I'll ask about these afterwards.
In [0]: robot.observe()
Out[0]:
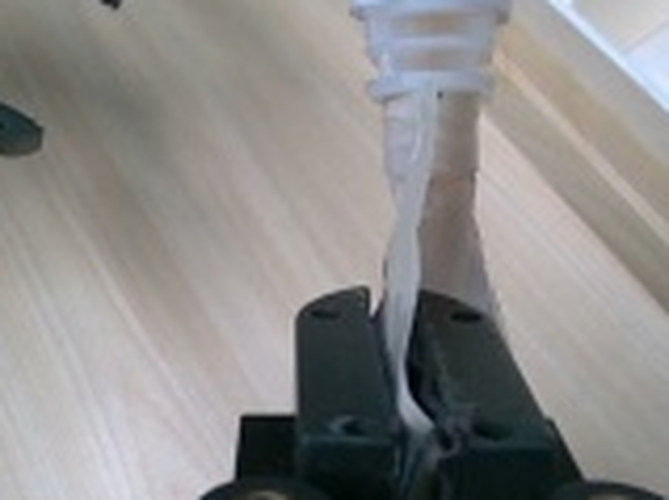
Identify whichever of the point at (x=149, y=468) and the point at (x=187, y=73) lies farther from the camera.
point at (x=187, y=73)

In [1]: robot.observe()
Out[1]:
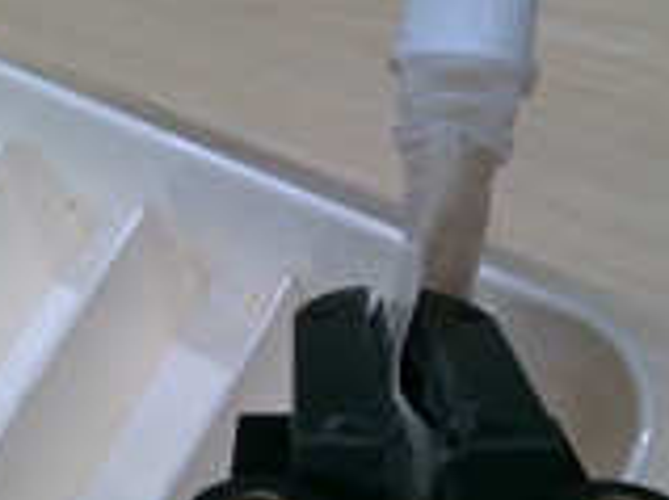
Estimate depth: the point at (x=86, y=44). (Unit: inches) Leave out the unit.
14.2

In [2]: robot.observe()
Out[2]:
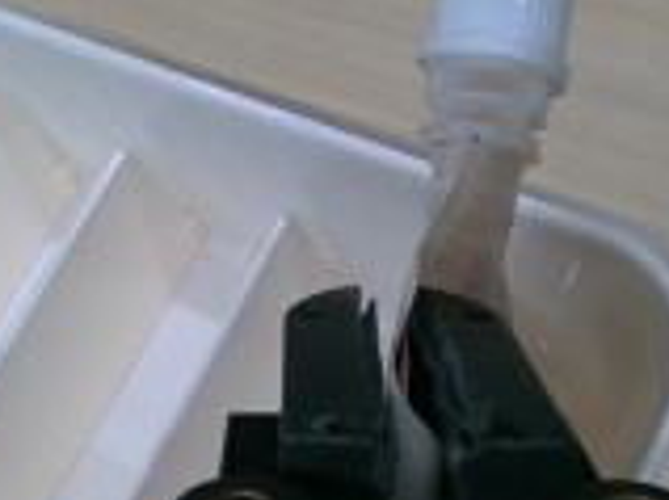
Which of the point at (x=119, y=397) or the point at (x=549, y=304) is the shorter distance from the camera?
point at (x=549, y=304)

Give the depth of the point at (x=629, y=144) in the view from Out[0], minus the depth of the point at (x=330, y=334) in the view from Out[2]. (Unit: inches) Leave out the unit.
7.9

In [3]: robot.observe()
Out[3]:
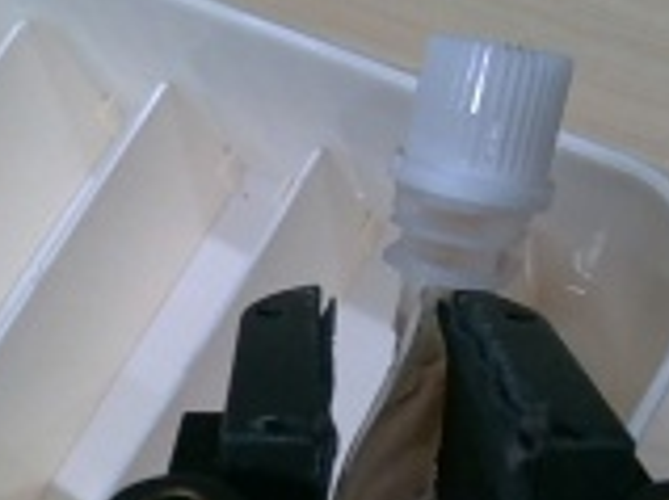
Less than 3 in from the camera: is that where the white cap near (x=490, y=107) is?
nope

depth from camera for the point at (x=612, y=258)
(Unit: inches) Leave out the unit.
7.9

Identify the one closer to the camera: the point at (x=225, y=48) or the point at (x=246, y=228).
point at (x=225, y=48)

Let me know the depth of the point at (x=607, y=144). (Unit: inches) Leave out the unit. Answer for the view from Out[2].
10.8

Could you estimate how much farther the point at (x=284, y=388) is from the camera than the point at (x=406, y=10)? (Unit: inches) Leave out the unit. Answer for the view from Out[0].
7.2

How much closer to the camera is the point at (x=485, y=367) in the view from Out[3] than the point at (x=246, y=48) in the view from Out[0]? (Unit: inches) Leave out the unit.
10.7

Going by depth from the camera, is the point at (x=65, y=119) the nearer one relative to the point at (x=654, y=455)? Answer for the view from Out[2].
nope

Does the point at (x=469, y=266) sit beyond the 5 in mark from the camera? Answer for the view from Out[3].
nope

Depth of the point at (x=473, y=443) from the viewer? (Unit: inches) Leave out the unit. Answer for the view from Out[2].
2.9

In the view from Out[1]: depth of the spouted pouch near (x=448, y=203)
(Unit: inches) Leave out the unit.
4.4

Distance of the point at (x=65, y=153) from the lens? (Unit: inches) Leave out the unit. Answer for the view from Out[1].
10.3

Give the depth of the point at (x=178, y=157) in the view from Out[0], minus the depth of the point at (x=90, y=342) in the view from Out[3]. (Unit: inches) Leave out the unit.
3.5

